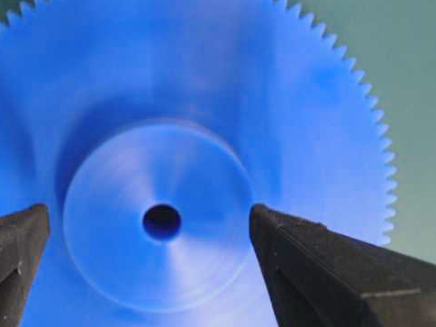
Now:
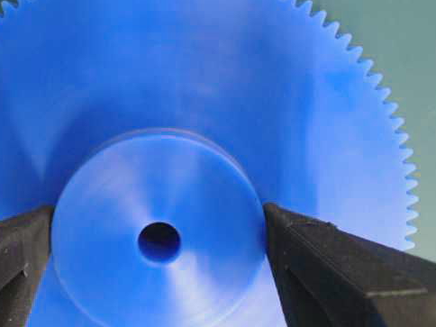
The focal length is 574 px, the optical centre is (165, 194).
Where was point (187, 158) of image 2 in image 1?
[187, 147]
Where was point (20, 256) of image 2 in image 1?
on the gripper
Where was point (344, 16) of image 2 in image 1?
[330, 18]
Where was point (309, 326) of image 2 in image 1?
on the gripper
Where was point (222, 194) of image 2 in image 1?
[219, 179]
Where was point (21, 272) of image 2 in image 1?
on the gripper
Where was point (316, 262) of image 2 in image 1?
on the gripper
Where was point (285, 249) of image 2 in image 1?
on the gripper
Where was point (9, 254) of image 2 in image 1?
on the gripper
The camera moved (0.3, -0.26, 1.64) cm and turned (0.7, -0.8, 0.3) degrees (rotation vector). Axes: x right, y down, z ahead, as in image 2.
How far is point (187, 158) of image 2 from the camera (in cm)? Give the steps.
In image 1: (187, 147)
Lens distortion: small
Without the rotation = (187, 147) rotated by (-0.7, 0.8, -0.3) degrees = (195, 154)
Shift in x = 195 − 187 = 8 px, too small to triangulate
Estimated depth ≈ 15.8 cm
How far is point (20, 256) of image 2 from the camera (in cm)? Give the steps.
In image 1: it moves with the camera, so can't triangulate
Estimated depth ≈ 13.6 cm
